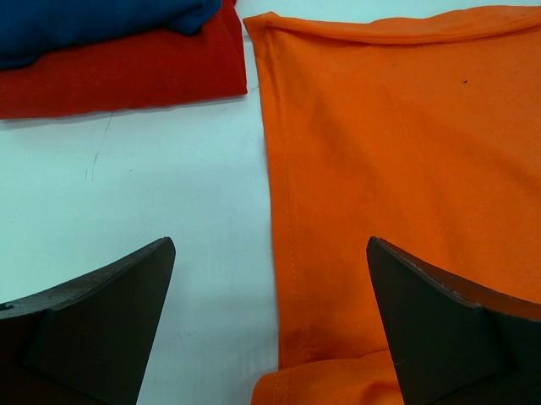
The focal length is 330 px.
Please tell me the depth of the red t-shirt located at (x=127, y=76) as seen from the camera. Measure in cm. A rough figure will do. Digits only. 23
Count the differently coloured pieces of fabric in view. There are three differently coloured pieces of fabric.
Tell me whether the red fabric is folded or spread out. The red fabric is folded.
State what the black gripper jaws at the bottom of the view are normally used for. Grasping and holding objects.
